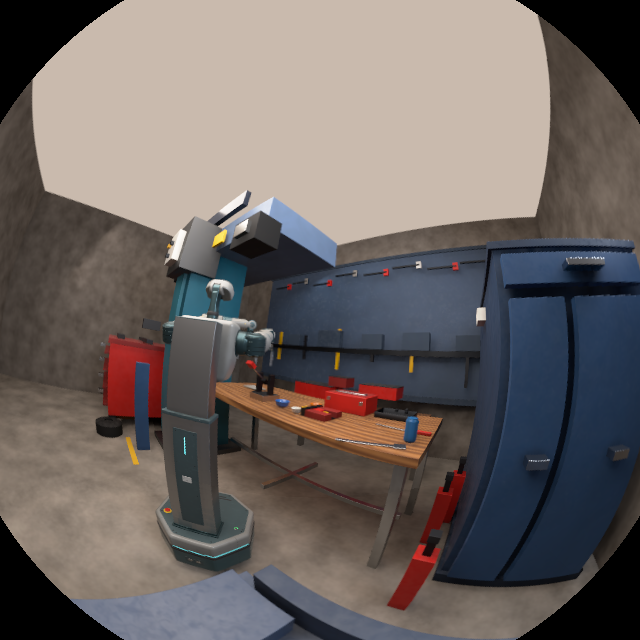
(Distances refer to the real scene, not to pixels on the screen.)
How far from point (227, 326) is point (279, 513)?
1452 millimetres

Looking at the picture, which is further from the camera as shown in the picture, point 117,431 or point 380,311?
point 380,311

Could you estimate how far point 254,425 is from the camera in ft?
7.982

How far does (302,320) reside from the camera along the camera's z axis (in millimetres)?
3931

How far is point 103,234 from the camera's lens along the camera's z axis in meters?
2.581

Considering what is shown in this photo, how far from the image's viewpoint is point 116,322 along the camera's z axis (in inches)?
114.95

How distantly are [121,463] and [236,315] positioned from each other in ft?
6.829

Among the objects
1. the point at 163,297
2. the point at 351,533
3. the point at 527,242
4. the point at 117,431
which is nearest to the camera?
the point at 527,242

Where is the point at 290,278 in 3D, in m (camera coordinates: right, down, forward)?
(-0.576, -0.810, 4.339)

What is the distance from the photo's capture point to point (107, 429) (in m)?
1.472

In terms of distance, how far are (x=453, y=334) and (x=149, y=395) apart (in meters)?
3.847

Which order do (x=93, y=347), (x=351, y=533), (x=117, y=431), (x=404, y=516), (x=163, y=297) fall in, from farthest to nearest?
(x=163, y=297)
(x=93, y=347)
(x=117, y=431)
(x=404, y=516)
(x=351, y=533)

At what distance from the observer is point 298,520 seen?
3.883 feet

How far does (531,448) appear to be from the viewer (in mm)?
498

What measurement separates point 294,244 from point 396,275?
1.656 metres

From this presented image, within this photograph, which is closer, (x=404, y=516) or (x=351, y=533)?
(x=351, y=533)

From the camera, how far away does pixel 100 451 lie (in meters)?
1.157

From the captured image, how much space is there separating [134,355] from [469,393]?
4009 millimetres

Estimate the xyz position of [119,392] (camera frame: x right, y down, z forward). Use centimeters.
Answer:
(-239.2, 86.5, 184.7)

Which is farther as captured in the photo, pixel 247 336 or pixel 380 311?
pixel 380 311

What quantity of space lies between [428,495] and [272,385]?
1781mm

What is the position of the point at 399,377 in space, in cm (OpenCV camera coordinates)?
(102.4, 74.1, 272.9)

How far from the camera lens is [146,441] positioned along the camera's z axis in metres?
1.623
